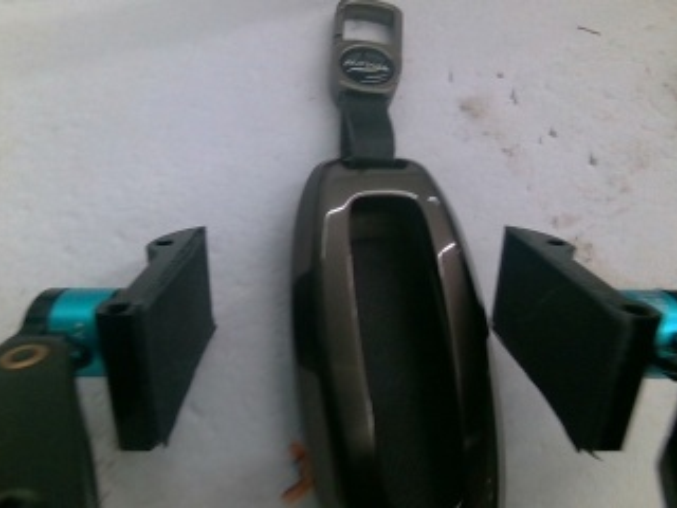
Which is more close to camera, the dark grey car key fob seen at x=388, y=350 or the spot at pixel x=430, y=164?
Answer:
the dark grey car key fob seen at x=388, y=350
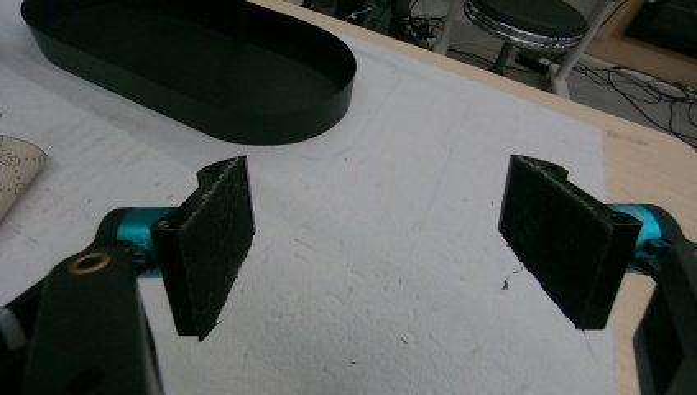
Which is more close to camera, the spot at pixel x=268, y=168 or the white mat seen at x=378, y=272?
Answer:
the white mat seen at x=378, y=272
